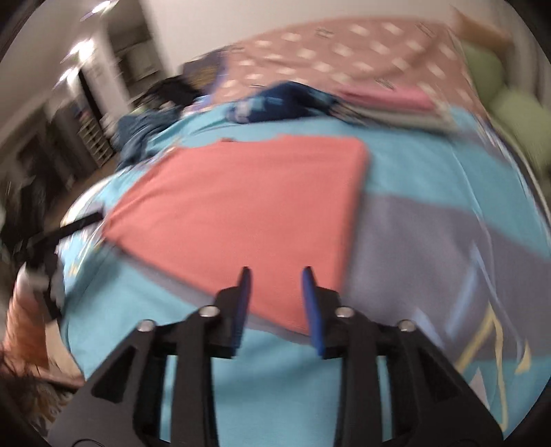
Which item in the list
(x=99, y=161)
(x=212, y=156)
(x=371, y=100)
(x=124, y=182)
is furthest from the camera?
(x=99, y=161)

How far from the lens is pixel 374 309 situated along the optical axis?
0.137m

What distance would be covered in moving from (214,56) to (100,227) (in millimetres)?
1472

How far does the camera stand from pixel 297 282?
0.549ft

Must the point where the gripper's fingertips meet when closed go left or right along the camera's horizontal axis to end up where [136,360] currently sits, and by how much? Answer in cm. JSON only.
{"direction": "left", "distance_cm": 4.7}

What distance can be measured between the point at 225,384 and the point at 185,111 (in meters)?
1.382

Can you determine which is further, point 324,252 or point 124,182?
point 124,182

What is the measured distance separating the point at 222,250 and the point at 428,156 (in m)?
0.318

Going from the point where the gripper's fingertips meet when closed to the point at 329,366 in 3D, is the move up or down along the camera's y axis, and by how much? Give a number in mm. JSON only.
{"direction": "down", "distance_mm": 66}

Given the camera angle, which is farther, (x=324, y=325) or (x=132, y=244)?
(x=132, y=244)

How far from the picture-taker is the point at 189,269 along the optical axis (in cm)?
20.4

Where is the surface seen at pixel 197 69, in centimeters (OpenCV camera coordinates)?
(-59.0, -112.6, 123.0)

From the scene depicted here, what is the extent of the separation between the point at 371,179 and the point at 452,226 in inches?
4.50

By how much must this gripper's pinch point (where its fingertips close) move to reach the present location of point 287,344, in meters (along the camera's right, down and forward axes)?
(0.007, 0.055, 0.005)

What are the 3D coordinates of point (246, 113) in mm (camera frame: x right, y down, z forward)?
(-87, -308, 567)

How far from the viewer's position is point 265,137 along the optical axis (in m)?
0.399

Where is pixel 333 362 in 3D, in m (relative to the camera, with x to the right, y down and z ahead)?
(0.040, 0.100, 0.117)

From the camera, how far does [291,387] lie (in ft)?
0.364

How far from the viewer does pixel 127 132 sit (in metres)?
1.009

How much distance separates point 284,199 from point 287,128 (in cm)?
22.8

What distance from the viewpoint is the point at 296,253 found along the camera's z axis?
7.39 inches

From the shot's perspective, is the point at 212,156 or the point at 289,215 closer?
the point at 289,215

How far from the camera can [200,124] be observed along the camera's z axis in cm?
85.6

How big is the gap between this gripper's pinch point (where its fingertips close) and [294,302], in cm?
4.2

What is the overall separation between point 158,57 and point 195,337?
4.416 metres

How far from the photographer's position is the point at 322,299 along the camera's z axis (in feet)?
0.295

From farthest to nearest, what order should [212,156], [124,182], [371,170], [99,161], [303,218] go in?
1. [99,161]
2. [124,182]
3. [212,156]
4. [371,170]
5. [303,218]
